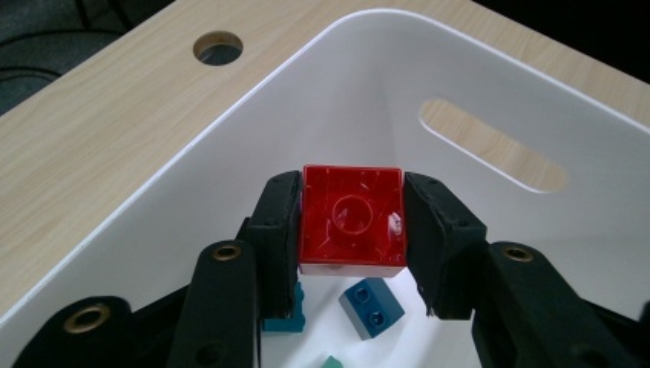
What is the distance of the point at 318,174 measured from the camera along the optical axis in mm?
101

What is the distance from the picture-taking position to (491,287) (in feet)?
0.22

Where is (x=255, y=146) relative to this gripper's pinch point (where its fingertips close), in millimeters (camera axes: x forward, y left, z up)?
(34, 40, 24)

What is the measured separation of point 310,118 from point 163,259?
97mm

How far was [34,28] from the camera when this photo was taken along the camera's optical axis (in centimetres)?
115.6

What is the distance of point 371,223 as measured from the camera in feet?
0.31

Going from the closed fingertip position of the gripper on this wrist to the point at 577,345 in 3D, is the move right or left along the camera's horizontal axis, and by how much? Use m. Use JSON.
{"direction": "right", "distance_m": 0.027}

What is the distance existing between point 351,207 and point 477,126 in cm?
26.0

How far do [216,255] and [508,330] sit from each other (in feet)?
0.19

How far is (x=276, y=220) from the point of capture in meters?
0.08

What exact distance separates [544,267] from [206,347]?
6.3cm

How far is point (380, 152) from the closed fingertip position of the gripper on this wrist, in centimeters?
12.2

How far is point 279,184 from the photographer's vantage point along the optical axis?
0.09 metres

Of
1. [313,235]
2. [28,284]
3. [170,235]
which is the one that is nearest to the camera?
[313,235]

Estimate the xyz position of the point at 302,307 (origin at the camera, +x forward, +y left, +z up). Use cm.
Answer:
(22.6, 1.5, -8.4)

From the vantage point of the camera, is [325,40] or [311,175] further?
[325,40]

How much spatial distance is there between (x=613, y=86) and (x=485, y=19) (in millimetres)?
153

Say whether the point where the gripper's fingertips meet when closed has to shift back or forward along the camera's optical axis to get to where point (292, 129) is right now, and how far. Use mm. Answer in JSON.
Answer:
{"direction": "forward", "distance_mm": 53}

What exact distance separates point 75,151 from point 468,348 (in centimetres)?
33.3

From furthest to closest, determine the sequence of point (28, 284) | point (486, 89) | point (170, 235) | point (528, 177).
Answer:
point (528, 177), point (28, 284), point (486, 89), point (170, 235)

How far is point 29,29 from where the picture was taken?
1.15 m

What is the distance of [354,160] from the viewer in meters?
0.23

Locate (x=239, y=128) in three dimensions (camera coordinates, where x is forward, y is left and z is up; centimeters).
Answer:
(12.8, 3.3, 2.2)

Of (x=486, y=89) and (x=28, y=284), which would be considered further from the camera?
(x=28, y=284)

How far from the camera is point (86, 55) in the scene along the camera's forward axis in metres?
1.13

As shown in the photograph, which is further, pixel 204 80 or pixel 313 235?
pixel 204 80

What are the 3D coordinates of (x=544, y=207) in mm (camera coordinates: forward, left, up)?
(184, -123, -13)
